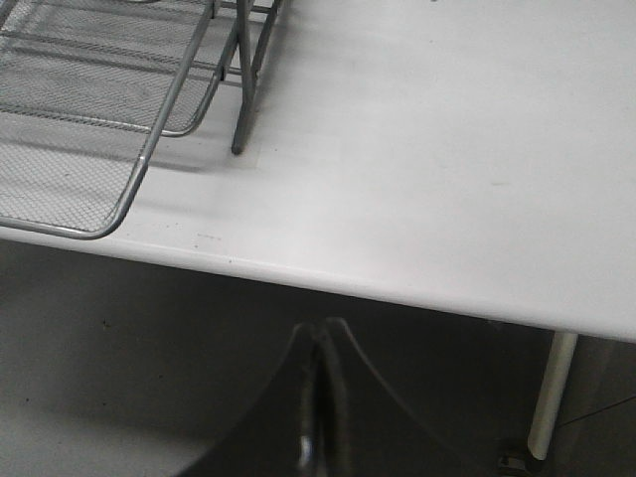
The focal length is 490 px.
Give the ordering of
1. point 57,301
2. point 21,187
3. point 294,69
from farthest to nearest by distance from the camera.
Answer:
point 57,301 → point 294,69 → point 21,187

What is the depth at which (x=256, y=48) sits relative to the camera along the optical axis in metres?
0.512

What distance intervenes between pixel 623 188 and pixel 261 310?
33.65 inches

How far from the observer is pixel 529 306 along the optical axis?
15.40 inches

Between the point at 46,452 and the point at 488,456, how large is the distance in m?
0.955

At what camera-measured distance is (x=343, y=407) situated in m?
0.077

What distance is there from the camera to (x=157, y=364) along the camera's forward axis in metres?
1.172

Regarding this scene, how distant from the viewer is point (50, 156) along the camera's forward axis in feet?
1.483

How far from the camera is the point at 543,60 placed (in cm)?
54.1

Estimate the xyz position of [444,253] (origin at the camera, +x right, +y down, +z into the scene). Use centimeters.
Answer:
(10.9, 2.3, 41.3)

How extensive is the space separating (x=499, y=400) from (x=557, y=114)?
2.680 ft

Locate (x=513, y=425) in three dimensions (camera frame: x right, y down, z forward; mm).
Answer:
(438, 439, 1090)

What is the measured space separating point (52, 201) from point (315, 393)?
0.415 m

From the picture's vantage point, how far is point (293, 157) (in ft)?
1.511

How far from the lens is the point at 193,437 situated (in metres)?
1.090

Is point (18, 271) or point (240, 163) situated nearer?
point (240, 163)

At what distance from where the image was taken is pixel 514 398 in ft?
3.666

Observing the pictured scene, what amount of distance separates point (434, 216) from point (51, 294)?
3.759ft

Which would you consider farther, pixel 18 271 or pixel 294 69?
pixel 18 271

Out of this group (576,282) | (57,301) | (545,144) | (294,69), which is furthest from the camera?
(57,301)

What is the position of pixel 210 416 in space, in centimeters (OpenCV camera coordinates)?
(-23.7, 42.9, 111.3)

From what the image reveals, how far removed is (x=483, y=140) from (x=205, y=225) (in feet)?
0.909

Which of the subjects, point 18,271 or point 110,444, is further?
point 18,271
